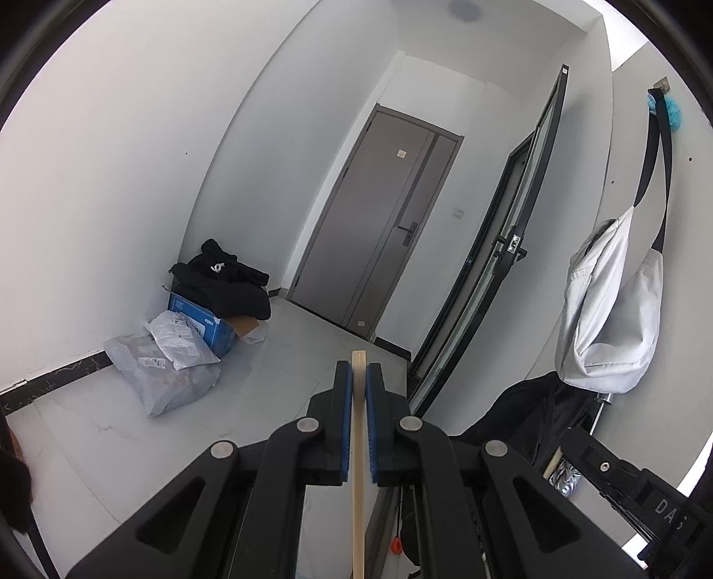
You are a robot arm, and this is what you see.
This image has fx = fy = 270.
Q1. Compute the depth of pixel column 347, row 166 in camera coordinates. Tell me briefly.
A1. Close to 220.5 centimeters.

Q2. If you measured straight from pixel column 399, row 153 to pixel column 139, row 360 with a ruler, what would you get? Tell me briefly.
A2. Around 233.6 centimeters, point to point.

Q3. From the camera, how far is pixel column 436, row 438? Tell me briefly.
A3. Depth: 7.2 centimeters.

Q4. Depth of pixel column 386, row 69 minus depth of pixel column 542, row 166? Tell me briefly.
A4. It's 124.4 centimeters farther away.

Q5. Guess how far pixel column 139, row 360 is from the lens. Tell me briefly.
A5. Looks like 73.7 centimeters.

Q6. pixel column 399, row 153 further than 400 centimeters from cam
A6. no

Q7. Any idea how far pixel column 436, row 438 is from pixel column 203, row 423? Tell me briefly.
A7. Straight line: 101.2 centimeters.

